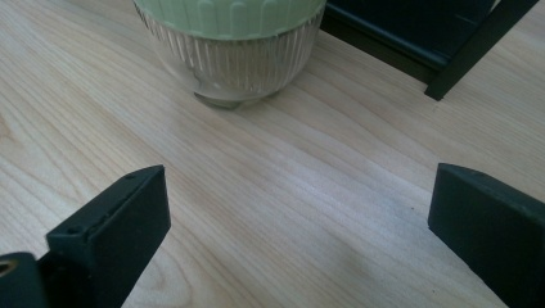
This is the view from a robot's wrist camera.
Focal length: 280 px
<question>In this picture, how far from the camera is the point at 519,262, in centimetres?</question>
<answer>6.2 centimetres.</answer>
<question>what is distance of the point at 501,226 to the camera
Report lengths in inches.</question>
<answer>2.5 inches.</answer>
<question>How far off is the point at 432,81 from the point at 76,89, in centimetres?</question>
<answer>19.6 centimetres.</answer>
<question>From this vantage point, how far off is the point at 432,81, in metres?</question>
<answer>0.156 metres.</answer>
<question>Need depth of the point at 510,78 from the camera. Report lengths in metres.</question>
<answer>0.174 metres.</answer>
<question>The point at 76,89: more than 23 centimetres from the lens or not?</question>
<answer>No.</answer>
